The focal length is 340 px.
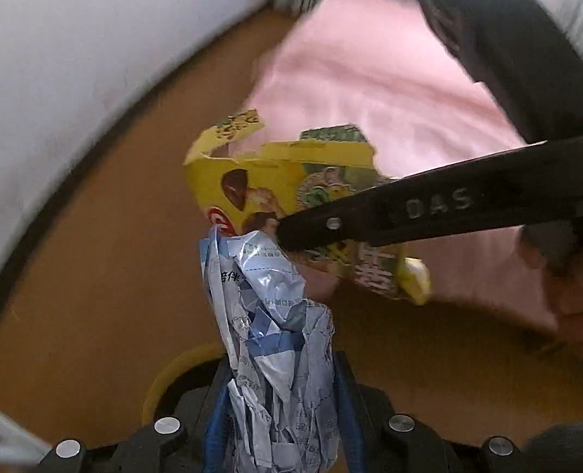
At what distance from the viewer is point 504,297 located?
0.520 m

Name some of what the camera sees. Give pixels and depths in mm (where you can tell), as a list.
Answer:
- yellow box (279, 182)
- yellow-rimmed bin (176, 378): 425 mm
- crumpled blue-and-white plastic wrapper (277, 356): 102 mm
- brown floor (105, 231): 827 mm
- pink bedspread (388, 79): 694 mm

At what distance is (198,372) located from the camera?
0.435 metres

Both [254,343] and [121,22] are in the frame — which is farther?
[121,22]

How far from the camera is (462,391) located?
2.165 ft

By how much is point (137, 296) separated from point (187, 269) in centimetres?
14.4

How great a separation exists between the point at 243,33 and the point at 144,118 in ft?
3.813

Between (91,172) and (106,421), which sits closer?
(106,421)

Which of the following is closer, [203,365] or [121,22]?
[203,365]

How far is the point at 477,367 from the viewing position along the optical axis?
70.2 centimetres

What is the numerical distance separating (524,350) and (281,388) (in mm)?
980

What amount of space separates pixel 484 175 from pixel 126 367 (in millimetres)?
745

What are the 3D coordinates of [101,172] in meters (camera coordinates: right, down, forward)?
(-0.612, -0.226, 0.956)

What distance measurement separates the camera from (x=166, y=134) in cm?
111.8

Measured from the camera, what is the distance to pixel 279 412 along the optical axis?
3.70 inches

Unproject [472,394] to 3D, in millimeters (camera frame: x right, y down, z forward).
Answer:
(444, 365, 655)

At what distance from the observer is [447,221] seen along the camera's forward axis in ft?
0.292

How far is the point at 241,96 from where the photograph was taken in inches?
52.92
